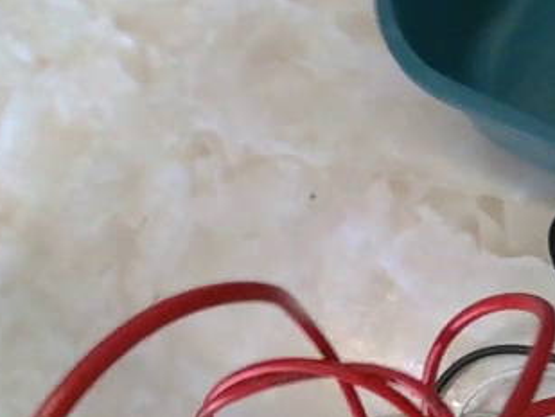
which one closer to camera, pixel [415, 126] or pixel [20, 283]?
[A] pixel [415, 126] [B] pixel [20, 283]
Answer: [A]
At what distance from the camera does pixel [42, 340] appear?
[A] 20 cm [B] 52 cm [C] 32 cm
Answer: [C]
How much is the distance from pixel [97, 146] to pixel [237, 160]?
[A] 8 cm [B] 13 cm
Answer: [A]
How far is pixel [42, 340] located from pixel [297, 33]?
[A] 18 cm [B] 9 cm
Answer: [A]
In the actual world, pixel [415, 126] is how far from pixel [20, 283]?
[A] 20 cm [B] 29 cm [C] 43 cm [D] 64 cm
Answer: [A]
